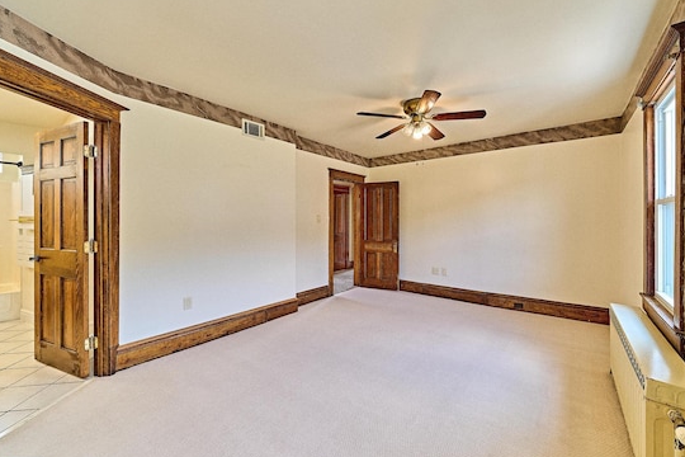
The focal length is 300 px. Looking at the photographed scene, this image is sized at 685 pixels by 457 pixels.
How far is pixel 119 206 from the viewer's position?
2.76m

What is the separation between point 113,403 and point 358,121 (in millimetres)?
3530

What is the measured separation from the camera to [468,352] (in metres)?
2.94

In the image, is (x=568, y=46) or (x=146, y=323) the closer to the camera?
(x=568, y=46)

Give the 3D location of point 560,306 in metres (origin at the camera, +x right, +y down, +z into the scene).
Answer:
(3.01, 1.07, 3.91)

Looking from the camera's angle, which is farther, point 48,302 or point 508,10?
point 48,302

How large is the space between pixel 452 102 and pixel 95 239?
3.60m

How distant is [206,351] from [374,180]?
4.12 meters

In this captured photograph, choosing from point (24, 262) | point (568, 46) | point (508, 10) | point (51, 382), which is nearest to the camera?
point (508, 10)

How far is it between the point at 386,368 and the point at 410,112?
253cm

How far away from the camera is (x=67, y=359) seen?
2.75 m

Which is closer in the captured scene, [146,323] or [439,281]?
[146,323]

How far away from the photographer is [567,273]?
386 centimetres

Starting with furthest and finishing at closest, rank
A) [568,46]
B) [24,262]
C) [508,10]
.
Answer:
1. [24,262]
2. [568,46]
3. [508,10]

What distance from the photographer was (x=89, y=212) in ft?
8.67

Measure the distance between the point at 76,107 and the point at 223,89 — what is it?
1143 mm

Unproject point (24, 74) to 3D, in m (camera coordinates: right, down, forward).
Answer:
(-2.00, -0.99, 1.98)

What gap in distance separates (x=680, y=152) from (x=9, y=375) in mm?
5097

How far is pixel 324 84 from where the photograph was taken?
108 inches

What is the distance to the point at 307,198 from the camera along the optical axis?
483cm

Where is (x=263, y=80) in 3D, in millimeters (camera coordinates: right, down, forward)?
(-715, -1373, 2731)

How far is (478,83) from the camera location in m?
2.61

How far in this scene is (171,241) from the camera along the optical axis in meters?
3.12
